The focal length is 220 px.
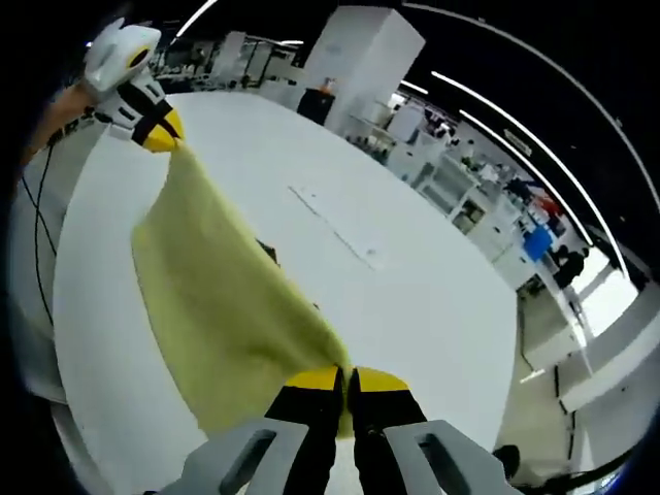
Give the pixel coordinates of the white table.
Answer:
[413,299]

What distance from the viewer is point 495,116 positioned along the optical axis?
3695 millimetres

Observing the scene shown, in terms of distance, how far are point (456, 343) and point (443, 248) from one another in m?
0.34

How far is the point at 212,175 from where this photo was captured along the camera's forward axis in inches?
16.24

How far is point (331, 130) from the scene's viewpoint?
2.52 m

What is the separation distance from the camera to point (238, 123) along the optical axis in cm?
69.5

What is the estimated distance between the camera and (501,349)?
438mm

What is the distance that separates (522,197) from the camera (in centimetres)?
410.0

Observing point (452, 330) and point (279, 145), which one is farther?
point (279, 145)

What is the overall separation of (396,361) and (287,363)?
218 millimetres

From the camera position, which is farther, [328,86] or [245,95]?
[328,86]

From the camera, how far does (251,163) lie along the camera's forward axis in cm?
50.8

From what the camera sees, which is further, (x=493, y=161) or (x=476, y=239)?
(x=493, y=161)

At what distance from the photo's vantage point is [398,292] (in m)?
0.41

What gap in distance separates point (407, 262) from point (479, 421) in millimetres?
387

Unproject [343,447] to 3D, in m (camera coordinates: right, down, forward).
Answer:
(0.002, 0.216, 0.194)

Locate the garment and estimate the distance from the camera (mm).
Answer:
(222, 299), 163 mm

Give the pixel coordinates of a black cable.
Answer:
[35,237]

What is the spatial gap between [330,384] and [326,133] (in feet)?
3.81

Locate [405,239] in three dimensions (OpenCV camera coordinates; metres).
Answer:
(0.167, -0.067, 0.555)
